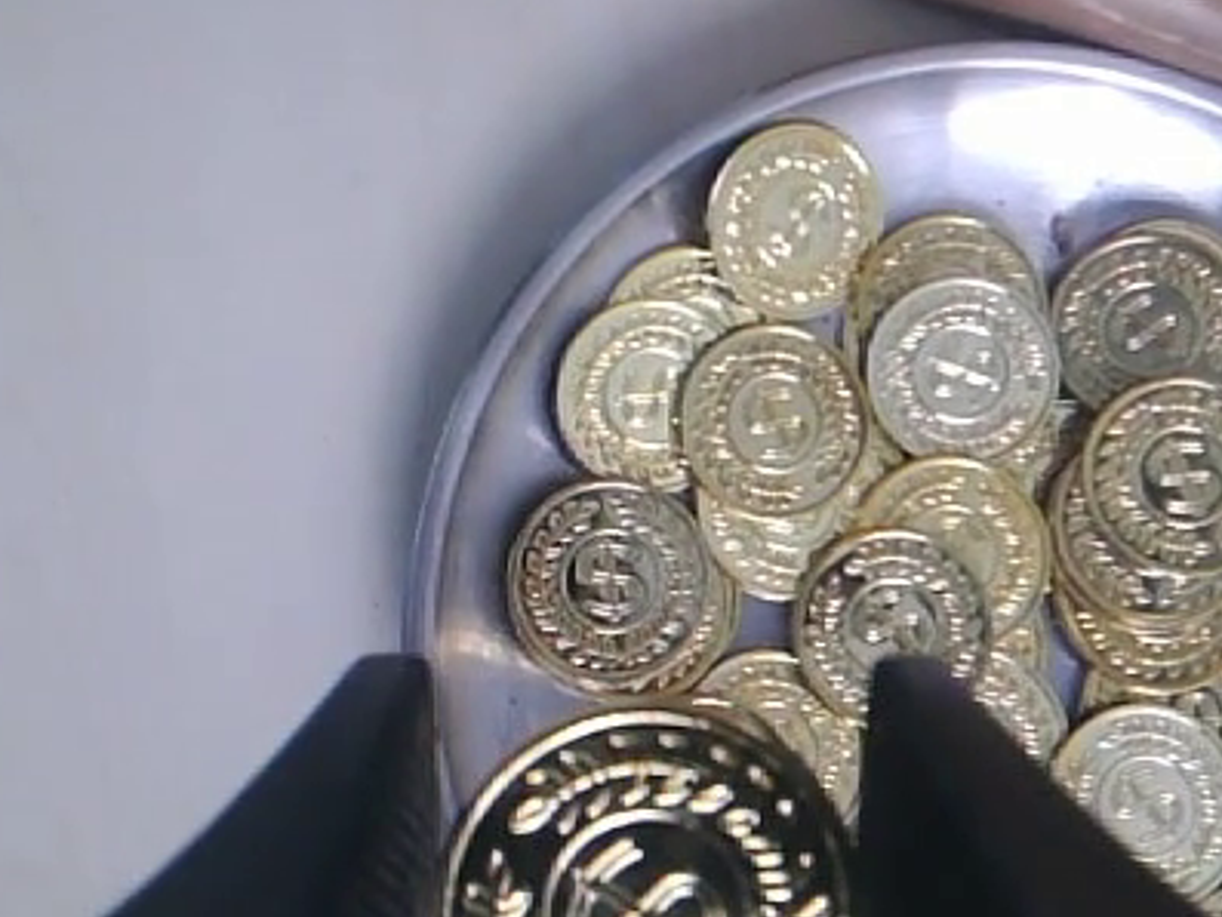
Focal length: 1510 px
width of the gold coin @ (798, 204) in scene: 2.9 centimeters
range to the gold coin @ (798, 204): 26.9 centimeters
